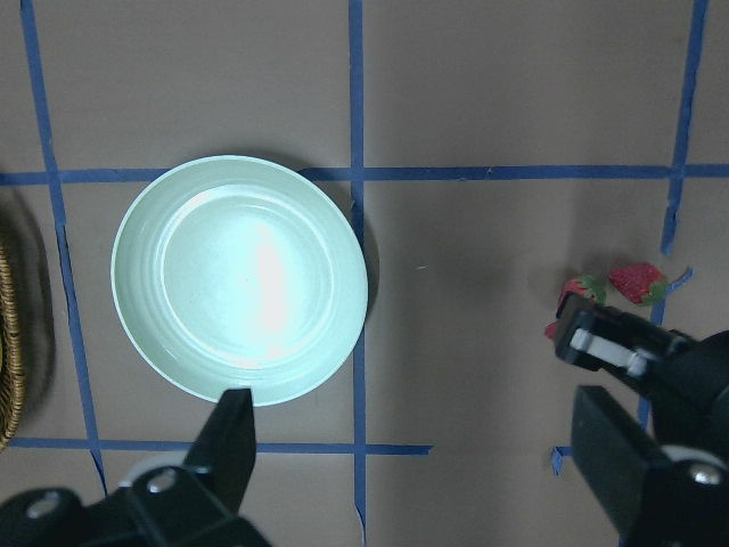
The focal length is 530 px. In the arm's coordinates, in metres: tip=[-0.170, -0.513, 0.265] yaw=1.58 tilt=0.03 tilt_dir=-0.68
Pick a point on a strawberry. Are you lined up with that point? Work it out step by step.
Strawberry: pixel (639, 282)
Going straight down, the gripper lands at: (403, 243)
Offset right in the picture ≈ 0.171 m
Offset up in the picture ≈ -0.026 m
Picture right, in the arm's axes = (cos(yaw), sin(yaw)) = (cos(1.58), sin(1.58)) = (-0.009, 1.000)
Picture up, in the arm's axes = (-sin(yaw), cos(yaw)) = (-1.000, -0.009)
Move = offset right × picture right + offset up × picture up = 0.171 × (-0.009, 1.000) + (-0.026) × (-1.000, -0.009) = (0.024, 0.171) m
Target = tip + move = (-0.170, -0.513) + (0.024, 0.171) = (-0.146, -0.342) m
Length of the move = √(0.024² + 0.171²) = 0.173 m
Lined up (within 0.02 m)? 0.173 ≥ 0.02, so no
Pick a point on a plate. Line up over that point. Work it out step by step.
Plate: pixel (239, 276)
Going straight down, the gripper lands at: (403, 243)
Offset right in the picture ≈ -0.129 m
Offset up in the picture ≈ -0.024 m
Picture right, in the arm's axes = (cos(yaw), sin(yaw)) = (cos(1.58), sin(1.58)) = (-0.009, 1.000)
Picture up, in the arm's axes = (-sin(yaw), cos(yaw)) = (-1.000, -0.009)
Move = offset right × picture right + offset up × picture up = -0.129 × (-0.009, 1.000) + (-0.024) × (-1.000, -0.009) = (0.025, -0.129) m
Target = tip + move = (-0.170, -0.513) + (0.025, -0.129) = (-0.145, -0.642) m
Length of the move = √(0.025² + (-0.129)²) = 0.131 m
Lined up before moving (within 0.02 m)? 0.131 ≥ 0.02, so no
